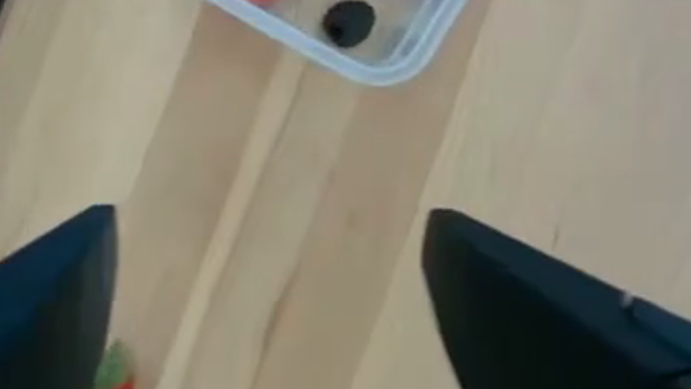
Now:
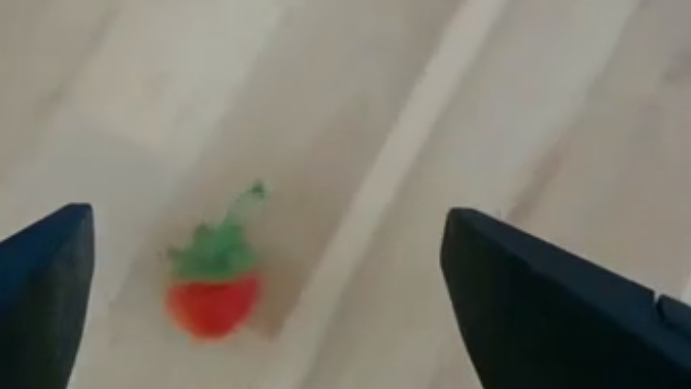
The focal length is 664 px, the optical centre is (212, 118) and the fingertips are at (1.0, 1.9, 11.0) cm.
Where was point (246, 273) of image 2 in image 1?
[124, 381]
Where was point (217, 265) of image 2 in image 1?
[105, 384]
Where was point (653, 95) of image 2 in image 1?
[340, 236]
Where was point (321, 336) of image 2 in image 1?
out of view
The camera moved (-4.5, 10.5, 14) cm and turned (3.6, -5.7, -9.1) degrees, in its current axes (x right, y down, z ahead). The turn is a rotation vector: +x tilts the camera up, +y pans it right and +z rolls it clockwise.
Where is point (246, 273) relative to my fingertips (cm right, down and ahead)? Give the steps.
Match in image 1: (124, 381)
Lens distortion: small
Corrected for the turn = (124, 381) rotated by (-3.6, 5.7, 9.1) degrees = (145, 415)
Shift in y = 415 − 273 = 142 px
Pixels from centre = 415 − 118 = 297 px
Depth = (focal length × move down − pixels from centre × move ahead) / shift = (664 × 10.5 − 297 × 14) / 142 = (6972 − 4158) / 142 = 2814 / 142 = 19.8 cm
Right of the camera = (x − centre x) × depth / focal length = (246 − 212) × 19.8 / 664 = 1.0 cm
Down from the camera = (y − centre y) × depth / focal length = (273 − 118) × 19.8 / 664 = 4.6 cm
From the fingertips = (right, down, depth) − fingertips = (1.0, 4.6, 19.8) − (1.0, 1.9, 11.0) = (0.0, 2.7, 8.8) cm
If I closed now, would that point be between the fingertips? no
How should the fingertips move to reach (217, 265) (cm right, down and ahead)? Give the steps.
Match in image 1: (105, 384)
Lens distortion: small
Corrected for the turn = (105, 384) rotated by (-3.6, 5.7, 9.1) degrees = (125, 414)
Shift in y = 414 − 265 = 149 px
Pixels from centre = 414 − 118 = 296 px
Depth = (focal length × move down − pixels from centre × move ahead) / shift = (664 × 10.5 − 296 × 14) / 149 = (6972 − 4144) / 149 = 2828 / 149 = 19.0 cm
Right of the camera = (x − centre x) × depth / focal length = (217 − 212) × 19.0 / 664 = 0.1 cm
Down from the camera = (y − centre y) × depth / focal length = (265 − 118) × 19.0 / 664 = 4.2 cm
From the fingertips = (right, down, depth) − fingertips = (0.1, 4.2, 19.0) − (1.0, 1.9, 11.0) = (-0.9, 2.3, 8.0) cm
If I closed now, would that point be between the fingertips? no
